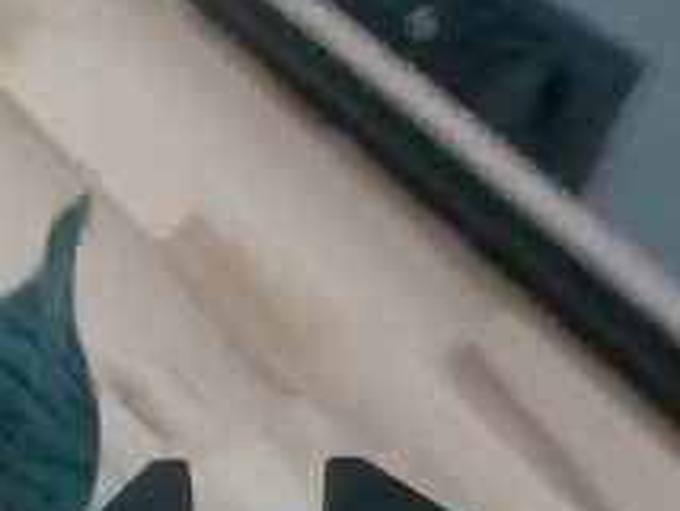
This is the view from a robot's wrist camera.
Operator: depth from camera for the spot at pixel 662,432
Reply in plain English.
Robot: Approximately 0.413m.
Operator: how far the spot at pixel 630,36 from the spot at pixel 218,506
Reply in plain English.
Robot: The distance is about 1.431m.
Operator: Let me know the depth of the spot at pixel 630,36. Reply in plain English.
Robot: Looks like 1.670m.
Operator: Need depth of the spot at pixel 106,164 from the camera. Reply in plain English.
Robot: Approximately 0.458m.
